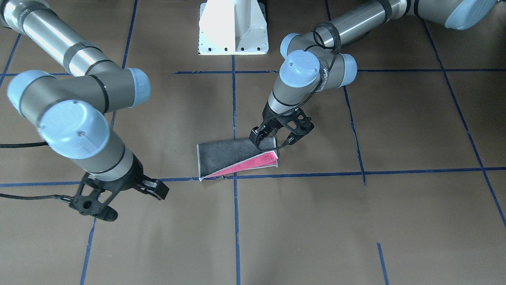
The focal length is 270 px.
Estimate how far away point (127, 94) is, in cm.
52.4
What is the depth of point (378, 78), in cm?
101.5
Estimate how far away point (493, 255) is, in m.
0.777
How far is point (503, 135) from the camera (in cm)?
93.6
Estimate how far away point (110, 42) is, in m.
1.023
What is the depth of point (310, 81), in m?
0.588
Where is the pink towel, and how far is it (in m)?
(217, 158), 0.850 m
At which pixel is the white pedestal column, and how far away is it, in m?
(226, 27), 1.005 m
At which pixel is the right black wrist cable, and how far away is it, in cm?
(68, 199), 48.9 cm
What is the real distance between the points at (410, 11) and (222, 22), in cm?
60.1
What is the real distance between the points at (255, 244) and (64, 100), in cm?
57.2
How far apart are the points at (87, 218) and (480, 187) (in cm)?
117.9
